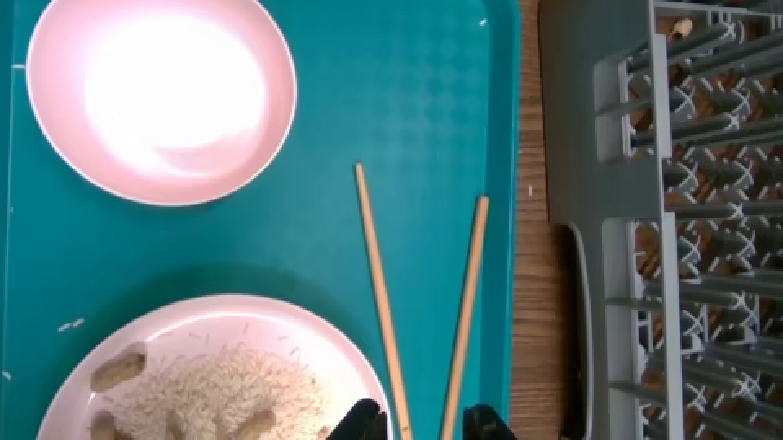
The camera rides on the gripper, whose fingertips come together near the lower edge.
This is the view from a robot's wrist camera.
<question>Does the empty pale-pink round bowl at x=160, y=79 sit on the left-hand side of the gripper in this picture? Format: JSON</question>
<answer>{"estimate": true}</answer>
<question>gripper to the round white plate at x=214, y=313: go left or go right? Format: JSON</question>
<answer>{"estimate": "left"}</answer>
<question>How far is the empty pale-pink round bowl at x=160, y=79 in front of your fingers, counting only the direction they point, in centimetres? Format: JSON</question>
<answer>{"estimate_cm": 22.4}</answer>
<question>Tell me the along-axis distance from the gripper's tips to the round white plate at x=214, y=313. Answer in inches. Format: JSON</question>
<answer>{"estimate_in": 7.0}</answer>
